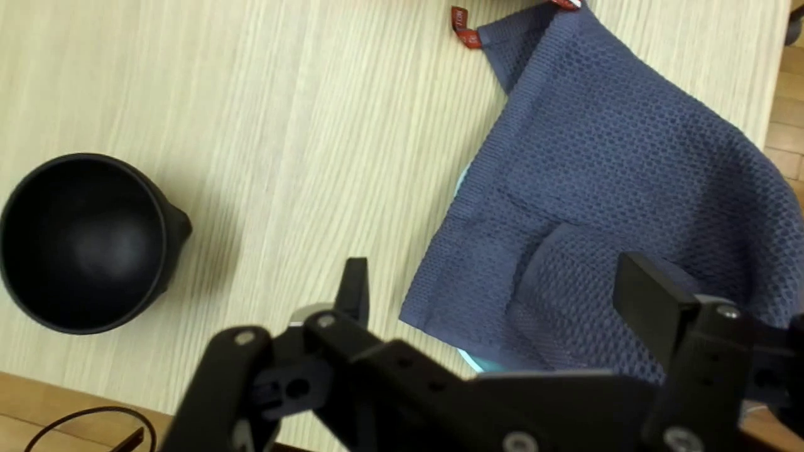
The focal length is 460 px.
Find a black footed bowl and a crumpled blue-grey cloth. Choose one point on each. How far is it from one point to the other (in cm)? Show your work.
Black footed bowl: at (85, 245), depth ~ 35.1 cm
Crumpled blue-grey cloth: at (584, 170), depth ~ 31.3 cm
Offset in the image plane ~ 37.1 cm
Depth offset = 35.1 - 31.3 = 3.8 cm
Total distance = sqrt(offset in the image plane**2 + depth offset**2) = sqrt(37.1**2 + 3.8**2) = 37.3 cm
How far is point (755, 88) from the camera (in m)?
0.338
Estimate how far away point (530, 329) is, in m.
0.298
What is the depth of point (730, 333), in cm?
10.2
